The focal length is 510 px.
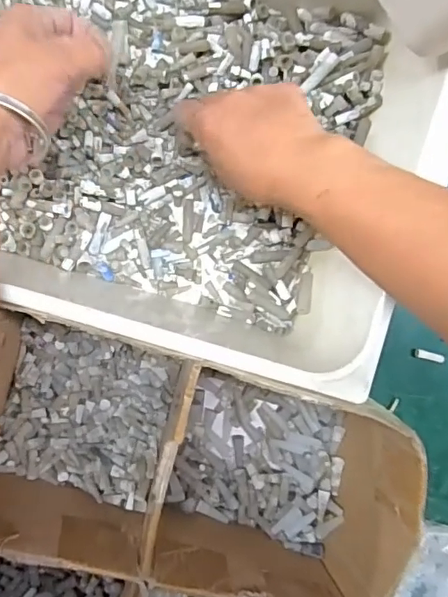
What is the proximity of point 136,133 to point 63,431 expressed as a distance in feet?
0.758

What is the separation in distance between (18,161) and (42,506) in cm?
24.4

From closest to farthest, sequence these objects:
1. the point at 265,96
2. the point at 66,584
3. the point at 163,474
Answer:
the point at 163,474 < the point at 265,96 < the point at 66,584

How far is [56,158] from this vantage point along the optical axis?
1.211ft

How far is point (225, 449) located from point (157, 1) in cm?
34.8

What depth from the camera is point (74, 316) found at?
0.275 metres

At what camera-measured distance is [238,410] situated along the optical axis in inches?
15.19

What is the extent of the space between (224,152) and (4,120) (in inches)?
5.20

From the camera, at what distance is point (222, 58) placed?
36.9 cm

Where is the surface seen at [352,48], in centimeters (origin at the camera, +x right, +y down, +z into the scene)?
(9.1, -18.2, 37.7)

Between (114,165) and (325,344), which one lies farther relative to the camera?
(114,165)

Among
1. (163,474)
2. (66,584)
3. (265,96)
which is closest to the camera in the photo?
(163,474)

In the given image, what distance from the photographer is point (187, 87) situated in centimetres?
37.4

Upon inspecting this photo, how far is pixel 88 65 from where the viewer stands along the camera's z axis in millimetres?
274

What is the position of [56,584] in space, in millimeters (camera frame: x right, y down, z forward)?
(-123, 205, 358)

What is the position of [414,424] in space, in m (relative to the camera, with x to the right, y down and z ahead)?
(0.156, 0.104, 0.446)

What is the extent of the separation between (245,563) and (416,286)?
0.204m

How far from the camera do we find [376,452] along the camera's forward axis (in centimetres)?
35.3

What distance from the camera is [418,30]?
10.85 inches

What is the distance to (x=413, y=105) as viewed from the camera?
327 mm

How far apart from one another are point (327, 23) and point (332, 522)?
0.362 meters

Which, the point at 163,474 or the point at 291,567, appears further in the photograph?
the point at 291,567

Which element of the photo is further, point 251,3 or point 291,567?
point 251,3
